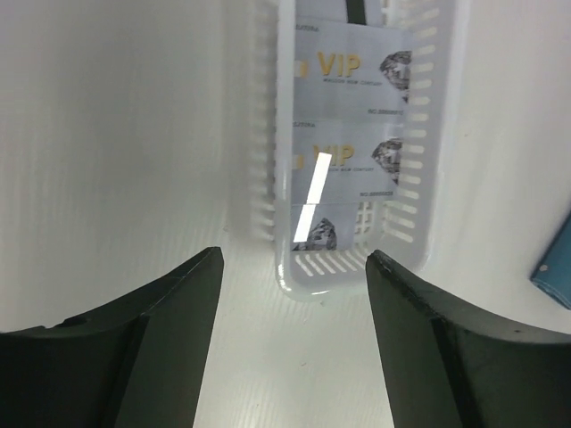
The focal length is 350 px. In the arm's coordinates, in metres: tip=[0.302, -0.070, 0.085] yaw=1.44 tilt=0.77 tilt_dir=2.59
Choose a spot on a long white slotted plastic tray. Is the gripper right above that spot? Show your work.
Long white slotted plastic tray: pixel (395, 226)
Going straight down, the gripper lands at: (251, 226)
Error right in the picture ≈ 0.106 m
Error up in the picture ≈ -0.009 m
Picture right, in the arm's axes = (cos(yaw), sin(yaw)) = (cos(1.44), sin(1.44)) = (0.130, 0.991)
Picture up, in the arm's axes = (-sin(yaw), cos(yaw)) = (-0.991, 0.130)
Move = error right × picture right + error up × picture up = 0.106 × (0.130, 0.991) + (-0.009) × (-0.991, 0.130) = (0.023, 0.104) m
New position = tip + move = (0.302, -0.070) + (0.023, 0.104) = (0.325, 0.034) m
Length of the move = √(0.023² + 0.104²) = 0.107 m
Lined up (within 0.02 m)? 0.107 ≥ 0.02, so no
